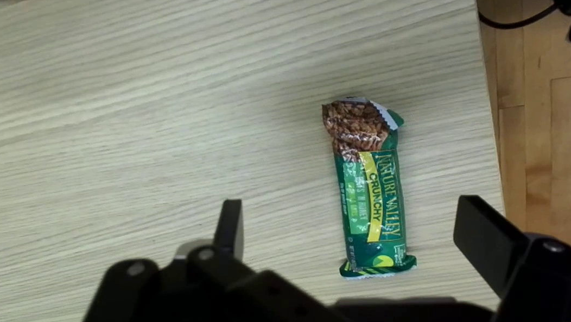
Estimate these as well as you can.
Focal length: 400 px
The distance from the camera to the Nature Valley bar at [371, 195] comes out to 268 millimetres.
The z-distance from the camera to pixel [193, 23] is 277 millimetres.
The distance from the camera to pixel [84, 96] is 295 millimetres.
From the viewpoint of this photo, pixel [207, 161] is 299 millimetres away.
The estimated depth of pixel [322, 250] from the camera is 307 millimetres.
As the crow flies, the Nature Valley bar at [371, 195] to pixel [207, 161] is 124 millimetres.
